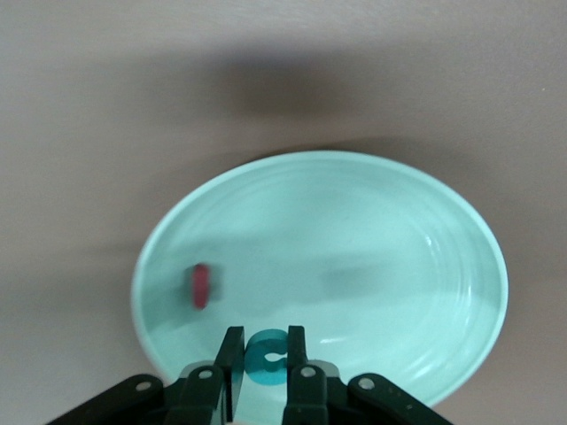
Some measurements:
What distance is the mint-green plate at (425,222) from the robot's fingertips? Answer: approximately 10.2 cm
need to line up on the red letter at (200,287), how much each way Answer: 3.8 cm to the left, 2.0 cm up
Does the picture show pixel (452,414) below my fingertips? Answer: yes
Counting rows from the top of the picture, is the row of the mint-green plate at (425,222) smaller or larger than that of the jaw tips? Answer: smaller
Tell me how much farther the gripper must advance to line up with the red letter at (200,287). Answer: approximately 3.1 cm
